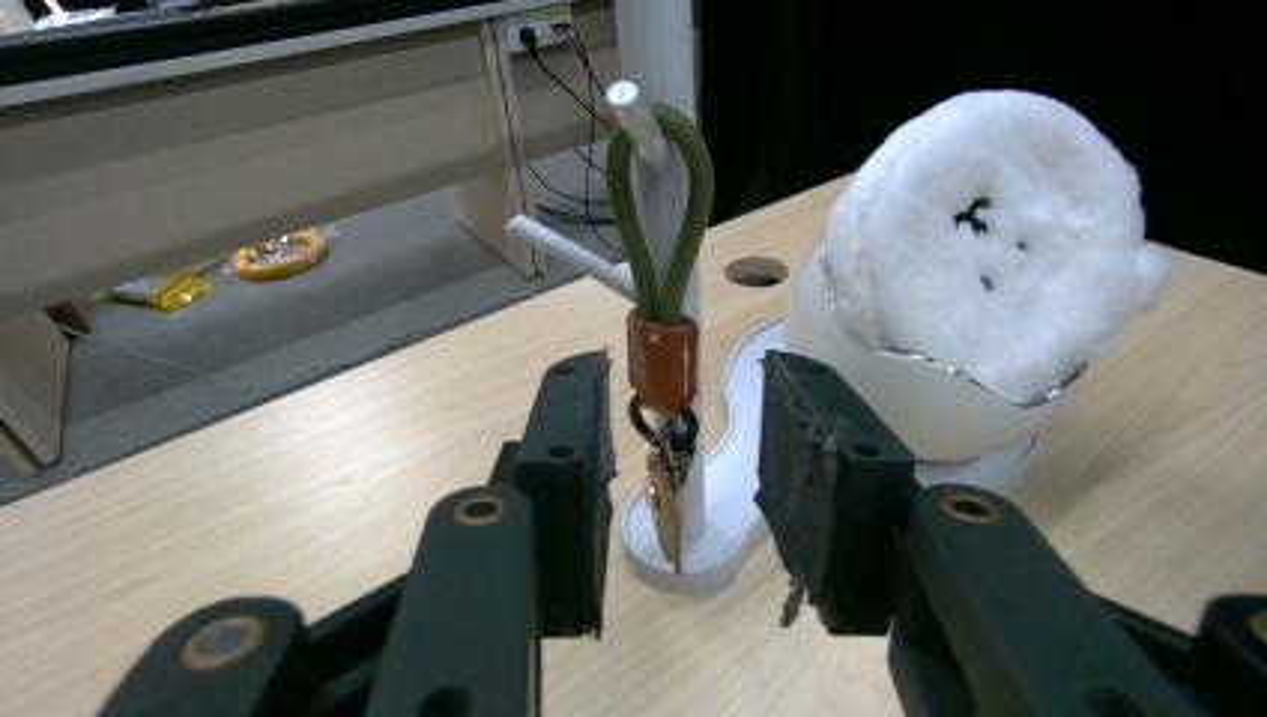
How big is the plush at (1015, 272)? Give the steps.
Actual size: about 12.8 cm
Edges: (885, 142), (1096, 353)
Size in pixels = sqrt((1096 - 885)^2 + (353 - 142)^2) = 298 px
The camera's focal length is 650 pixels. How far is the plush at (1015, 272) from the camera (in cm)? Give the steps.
Distance from the camera = focal length * actual size / size in pixels = 650 * 12.8 / 298 = 27.9 cm
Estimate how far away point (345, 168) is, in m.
1.439
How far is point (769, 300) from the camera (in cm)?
46.9
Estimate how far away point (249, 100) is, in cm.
127.6
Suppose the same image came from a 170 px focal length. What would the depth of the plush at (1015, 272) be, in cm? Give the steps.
Distance from the camera = focal length * actual size / size in pixels = 170 * 12.8 / 298 = 7.3 cm
